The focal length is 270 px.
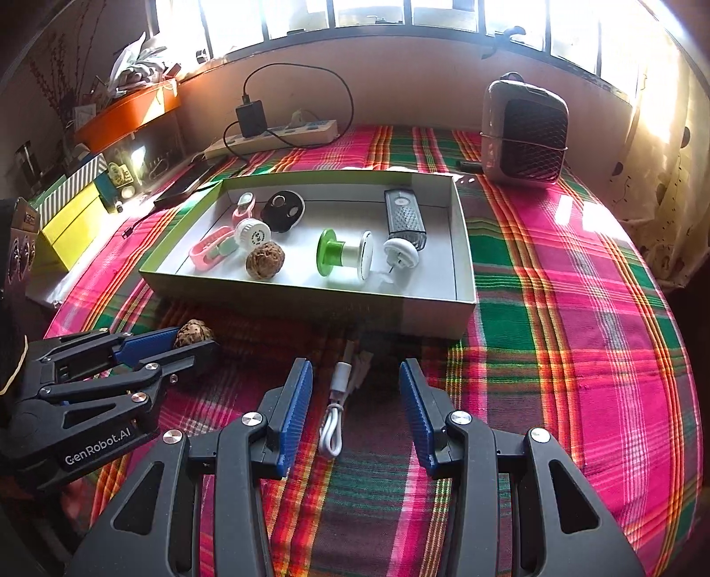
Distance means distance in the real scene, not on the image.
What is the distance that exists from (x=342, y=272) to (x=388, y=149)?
26.6 cm

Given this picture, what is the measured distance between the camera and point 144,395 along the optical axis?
0.079m

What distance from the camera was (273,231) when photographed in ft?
0.778

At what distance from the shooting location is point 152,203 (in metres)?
0.344

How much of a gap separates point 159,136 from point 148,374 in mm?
603

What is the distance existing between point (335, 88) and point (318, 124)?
0.337 feet

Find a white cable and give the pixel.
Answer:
(335, 413)

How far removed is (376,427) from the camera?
0.128 metres

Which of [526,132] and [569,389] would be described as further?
[526,132]

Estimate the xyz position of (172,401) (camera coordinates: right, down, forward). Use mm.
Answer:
(-117, 67, 140)

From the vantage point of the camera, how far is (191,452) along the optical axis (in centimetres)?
6.2

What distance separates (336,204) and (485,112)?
8.18 inches

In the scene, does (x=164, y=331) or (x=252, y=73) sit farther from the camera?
(x=252, y=73)

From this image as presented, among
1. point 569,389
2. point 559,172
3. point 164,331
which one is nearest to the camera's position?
point 569,389

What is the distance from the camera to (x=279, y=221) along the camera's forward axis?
0.227 m

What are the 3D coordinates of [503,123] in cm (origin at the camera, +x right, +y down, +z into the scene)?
(16.2, -18.8, 21.6)

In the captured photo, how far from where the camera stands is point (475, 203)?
9.85 inches

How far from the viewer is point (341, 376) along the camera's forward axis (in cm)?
13.1
